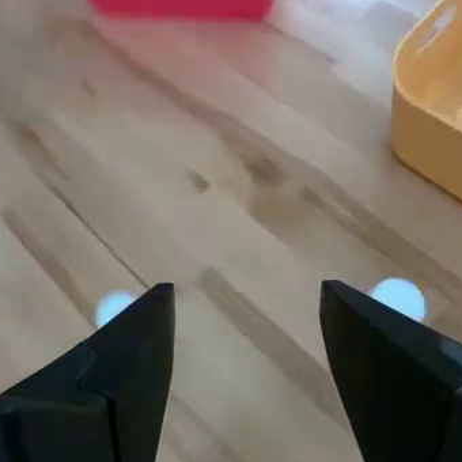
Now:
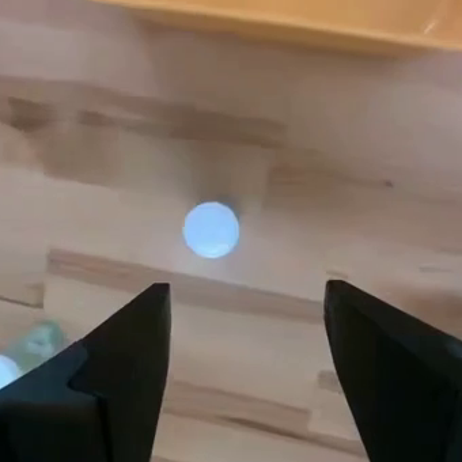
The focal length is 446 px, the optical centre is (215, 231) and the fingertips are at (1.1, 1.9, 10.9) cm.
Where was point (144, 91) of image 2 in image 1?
[365, 202]
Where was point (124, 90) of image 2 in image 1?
[351, 194]
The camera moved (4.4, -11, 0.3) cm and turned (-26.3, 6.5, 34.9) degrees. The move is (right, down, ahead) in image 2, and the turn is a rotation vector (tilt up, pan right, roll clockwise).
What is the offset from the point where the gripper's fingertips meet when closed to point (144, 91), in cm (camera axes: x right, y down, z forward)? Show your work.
Same point in image 1: (365, 202)
Lens distortion: small
Without the rotation = (365, 202) rotated by (26.3, -6.5, -34.9) degrees = (218, -94)
Shift in y = -94 - 91 = -185 px
Pixels from centre = -94 - 231 = -325 px
Depth = (focal length * move down - pixels from centre * move ahead) / shift = (446 * (-11) - (-325) * 0.3) / (-185) = (-4906 - (-97.5)) / (-185) = -4808.5 / (-185) = 26.0 cm
Right of the camera = (x - centre x) * depth / focal length = (144 - 215) * 26.0 / 446 = -4.1 cm
Down from the camera = (y - centre y) * depth / focal length = (91 - 231) * 26.0 / 446 = -8.2 cm
From the fingertips = (right, down, depth) - fingertips = (-4.1, -8.2, 26.0) - (1.1, 1.9, 10.9) = (-5.2, -10.1, 15.1) cm
Between the fingers? no
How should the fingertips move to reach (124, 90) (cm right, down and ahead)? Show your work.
Same point in image 1: (351, 194)
Lens distortion: small
Without the rotation = (351, 194) rotated by (26.3, -6.5, -34.9) degrees = (199, -94)
Shift in y = -94 - 90 = -184 px
Pixels from centre = -94 - 231 = -325 px
Depth = (focal length * move down - pixels from centre * move ahead) / shift = (446 * (-11) - (-325) * 0.3) / (-184) = (-4906 - (-97.5)) / (-184) = -4808.5 / (-184) = 26.1 cm
Right of the camera = (x - centre x) * depth / focal length = (124 - 215) * 26.1 / 446 = -5.3 cm
Down from the camera = (y - centre y) * depth / focal length = (90 - 231) * 26.1 / 446 = -8.3 cm
From the fingertips = (right, down, depth) - fingertips = (-5.3, -8.3, 26.1) - (1.1, 1.9, 10.9) = (-6.4, -10.2, 15.2) cm
Between the fingers? no
